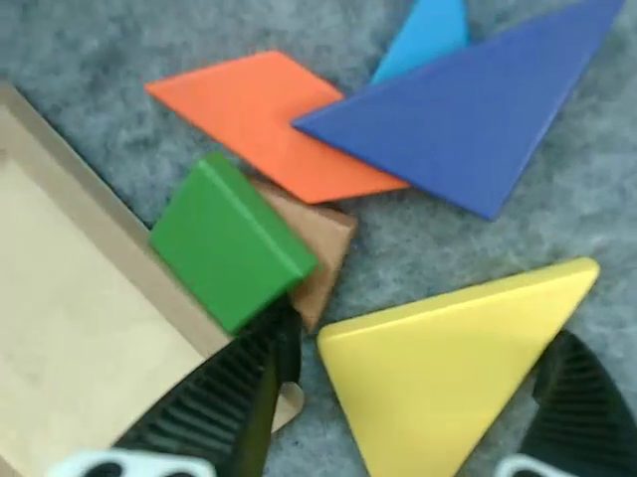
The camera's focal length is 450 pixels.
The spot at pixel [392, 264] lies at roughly 11.7 cm from the camera.
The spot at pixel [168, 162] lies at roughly 12.2 cm from the camera.
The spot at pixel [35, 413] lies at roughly 15.4 cm from the camera.
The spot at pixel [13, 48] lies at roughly 12.3 cm from the camera.
